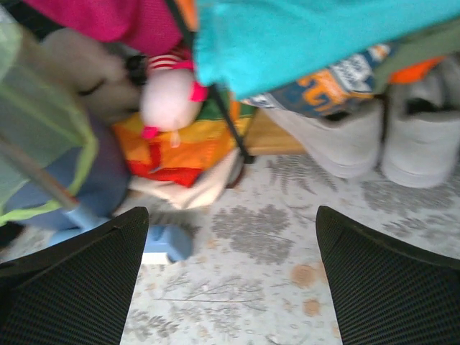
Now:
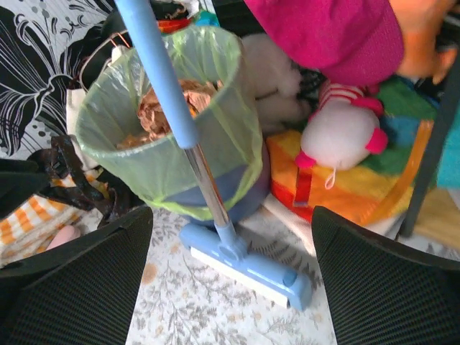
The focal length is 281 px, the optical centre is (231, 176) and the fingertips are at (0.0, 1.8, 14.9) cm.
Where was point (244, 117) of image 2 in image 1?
[49, 96]
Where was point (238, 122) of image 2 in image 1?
[43, 102]
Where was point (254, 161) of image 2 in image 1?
[86, 140]
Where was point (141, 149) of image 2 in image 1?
out of view
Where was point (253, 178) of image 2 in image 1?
[90, 155]
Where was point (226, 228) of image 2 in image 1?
[77, 211]
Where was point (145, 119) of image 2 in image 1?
out of view
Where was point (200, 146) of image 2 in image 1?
[4, 134]
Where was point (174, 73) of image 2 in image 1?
out of view
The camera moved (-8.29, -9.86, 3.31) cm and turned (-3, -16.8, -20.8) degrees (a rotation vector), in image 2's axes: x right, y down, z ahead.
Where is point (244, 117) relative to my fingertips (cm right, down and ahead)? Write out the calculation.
In image 1: (49, 96)
Lens distortion: small
With the camera's turn undone = (49, 96) rotated by (3, 16.8, 20.8) degrees = (183, 50)
Disparity in y = 50 − 117 = -67 px
Pixels from centre = 50 − 176 = -126 px
Depth = (focal length × move down − pixels from centre × move ahead) / disparity = (281 × (-9.86) − (-126) × 3.31) / (-67) = (-2770.66 − (-417.06)) / (-67) = -2353.6 / (-67) = 35.1 cm
Right of the camera = (x − centre x) × depth / focal length = (244 − 231) × 35.1 / 281 = 1.6 cm
Down from the camera = (y − centre y) × depth / focal length = (117 − 176) × 35.1 / 281 = -7.4 cm
From the fingertips = (right, down, depth) − fingertips = (1.6, -7.4, 35.1) − (0.0, 1.8, 14.9) = (1.6, -9.2, 20.2) cm
Between the fingers? no
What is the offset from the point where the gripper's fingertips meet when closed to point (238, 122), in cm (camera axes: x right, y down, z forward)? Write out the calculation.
In image 1: (43, 102)
Lens distortion: small
With the camera's turn undone = (43, 102) rotated by (3, 16.8, 20.8) degrees = (177, 54)
Disparity in y = 54 − 122 = -68 px
Pixels from centre = 54 − 176 = -122 px
Depth = (focal length × move down − pixels from centre × move ahead) / disparity = (281 × (-9.86) − (-122) × 3.31) / (-68) = (-2770.66 − (-403.82)) / (-68) = -2366.84 / (-68) = 34.8 cm
Right of the camera = (x − centre x) × depth / focal length = (238 − 231) × 34.8 / 281 = 0.9 cm
Down from the camera = (y − centre y) × depth / focal length = (122 − 176) × 34.8 / 281 = -6.7 cm
From the fingertips = (right, down, depth) − fingertips = (0.9, -6.7, 34.8) − (0.0, 1.8, 14.9) = (0.9, -8.5, 19.9) cm
Between the fingers? no
